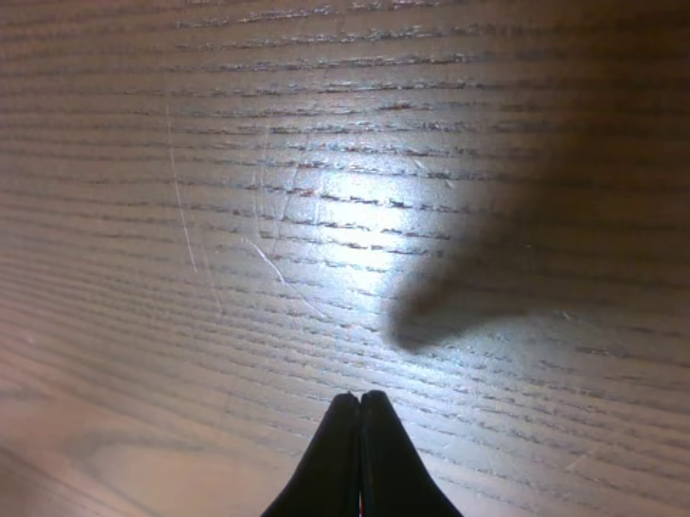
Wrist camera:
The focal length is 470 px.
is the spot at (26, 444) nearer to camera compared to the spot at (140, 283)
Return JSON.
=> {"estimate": false}
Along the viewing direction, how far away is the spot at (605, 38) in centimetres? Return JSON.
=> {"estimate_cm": 6.2}
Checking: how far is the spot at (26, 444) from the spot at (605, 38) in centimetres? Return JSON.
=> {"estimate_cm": 27.9}
